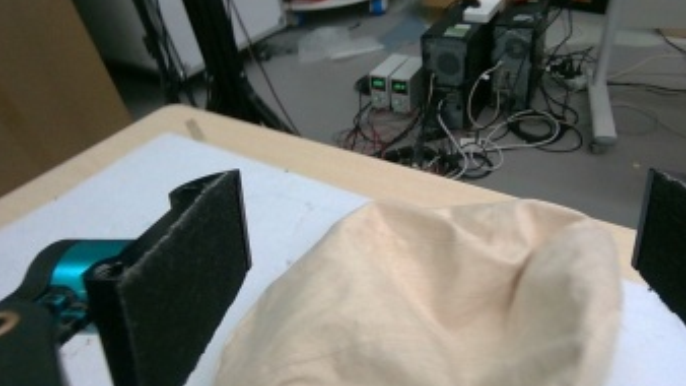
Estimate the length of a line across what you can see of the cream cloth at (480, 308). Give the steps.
Actual size: about 21.6 cm
Opposite edges: (254, 308), (620, 308)
Size in pixels = 620 - 254 = 366 px
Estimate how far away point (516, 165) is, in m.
1.500
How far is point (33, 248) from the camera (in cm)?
38.5
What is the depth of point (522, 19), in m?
1.592
